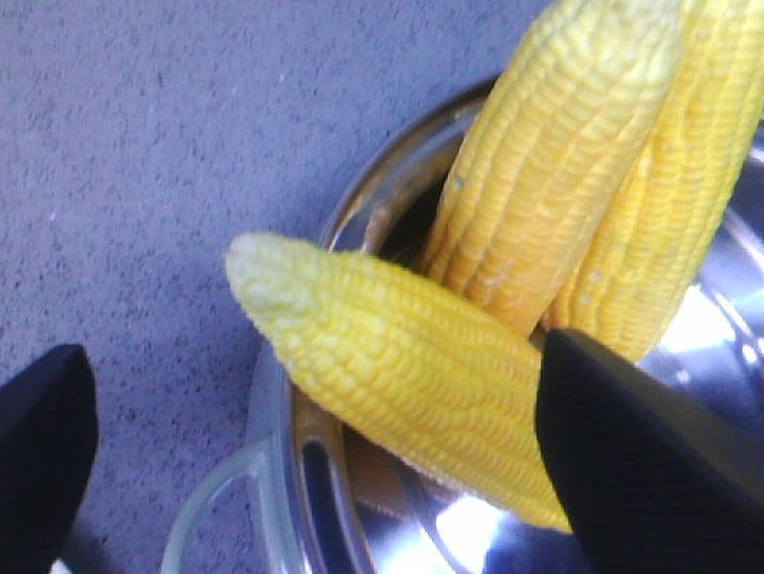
[request] Which sideways nudge to the corn at (381, 345) is the risky one with the cob at (552, 142) nearby, left or right from the camera's view?
Options: right | left
[reply] right
[request] If you were aiming the camera, would you swing it left or right to put the cob at (552, 142) dead centre?
Options: right | left
[reply] right
